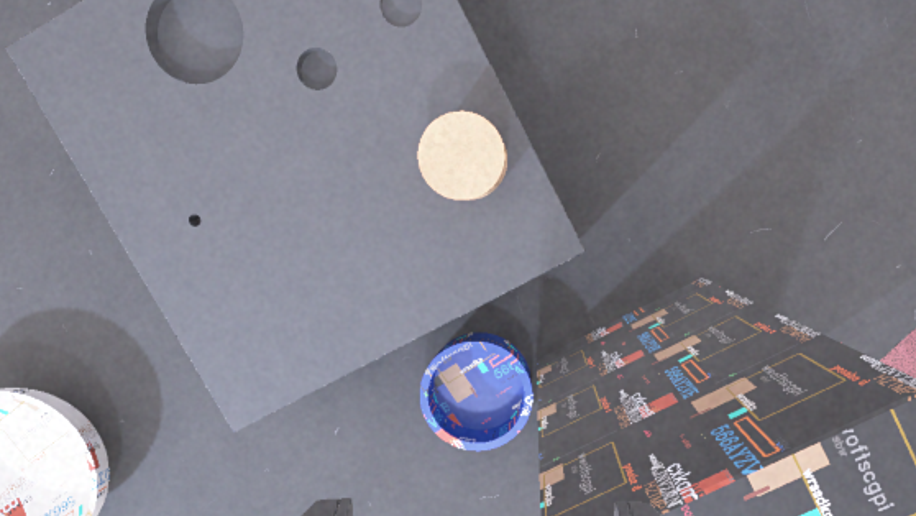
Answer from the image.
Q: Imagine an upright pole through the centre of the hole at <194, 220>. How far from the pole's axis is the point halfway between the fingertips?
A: 14.1 cm
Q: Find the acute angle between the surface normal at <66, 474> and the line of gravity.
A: 0 deg
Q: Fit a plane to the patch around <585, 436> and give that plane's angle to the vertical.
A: 0 deg
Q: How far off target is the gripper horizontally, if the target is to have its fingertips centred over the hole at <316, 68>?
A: 13.0 cm
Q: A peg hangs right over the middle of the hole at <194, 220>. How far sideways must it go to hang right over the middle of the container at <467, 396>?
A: 14.4 cm
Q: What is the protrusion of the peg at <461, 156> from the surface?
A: 2.9 cm
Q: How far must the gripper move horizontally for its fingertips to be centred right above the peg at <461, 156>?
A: 6.9 cm
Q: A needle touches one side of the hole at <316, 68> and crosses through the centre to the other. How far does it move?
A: 1.7 cm
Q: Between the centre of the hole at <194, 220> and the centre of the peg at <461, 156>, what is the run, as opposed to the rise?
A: 11.9 cm
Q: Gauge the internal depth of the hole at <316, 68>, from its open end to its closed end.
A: 0.6 cm
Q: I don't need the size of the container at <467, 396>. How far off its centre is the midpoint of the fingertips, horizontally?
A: 4.8 cm
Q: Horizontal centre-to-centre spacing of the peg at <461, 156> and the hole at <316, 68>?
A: 7.2 cm
